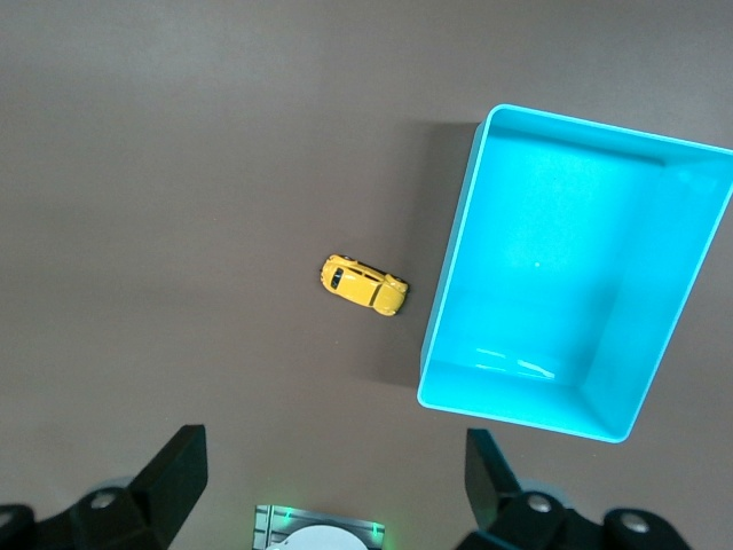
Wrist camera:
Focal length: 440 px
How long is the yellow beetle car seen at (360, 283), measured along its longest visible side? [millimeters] 103 mm
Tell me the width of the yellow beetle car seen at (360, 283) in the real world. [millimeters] 45 mm
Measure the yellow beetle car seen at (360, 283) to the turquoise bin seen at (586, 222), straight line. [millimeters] 276 mm
